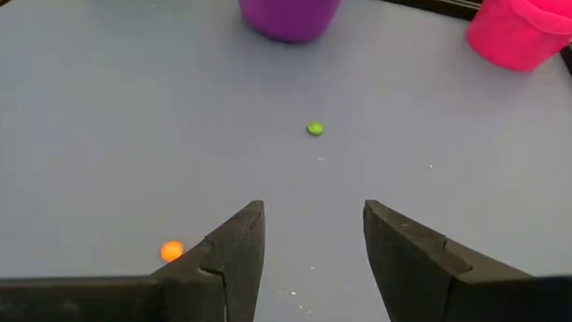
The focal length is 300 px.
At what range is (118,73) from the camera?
0.291 meters

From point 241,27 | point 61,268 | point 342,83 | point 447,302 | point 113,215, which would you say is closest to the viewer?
point 447,302

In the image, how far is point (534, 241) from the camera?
26.9cm

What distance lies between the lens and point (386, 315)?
211 millimetres

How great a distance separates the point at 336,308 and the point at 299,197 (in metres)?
0.088

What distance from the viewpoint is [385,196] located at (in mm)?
267

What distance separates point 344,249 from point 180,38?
0.926 feet

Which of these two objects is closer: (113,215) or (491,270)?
(491,270)

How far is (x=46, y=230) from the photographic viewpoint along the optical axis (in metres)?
0.203

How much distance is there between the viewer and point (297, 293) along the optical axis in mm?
209

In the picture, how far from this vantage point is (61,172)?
0.744ft

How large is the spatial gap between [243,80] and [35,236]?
0.713ft

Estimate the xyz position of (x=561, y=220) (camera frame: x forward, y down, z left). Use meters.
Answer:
(0.288, 0.057, -0.266)

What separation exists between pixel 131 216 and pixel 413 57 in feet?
1.243

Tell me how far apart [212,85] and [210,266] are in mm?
269

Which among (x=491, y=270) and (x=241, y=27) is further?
(x=241, y=27)

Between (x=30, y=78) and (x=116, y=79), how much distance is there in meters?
0.071

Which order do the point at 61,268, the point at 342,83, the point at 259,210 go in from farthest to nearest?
1. the point at 342,83
2. the point at 61,268
3. the point at 259,210

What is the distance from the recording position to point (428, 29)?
44.6cm

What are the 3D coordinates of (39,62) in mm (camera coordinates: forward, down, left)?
(281, -93, 233)

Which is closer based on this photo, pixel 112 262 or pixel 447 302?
pixel 447 302

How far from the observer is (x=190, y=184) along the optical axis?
241 mm

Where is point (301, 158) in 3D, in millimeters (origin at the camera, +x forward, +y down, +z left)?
(274, -2, -14)
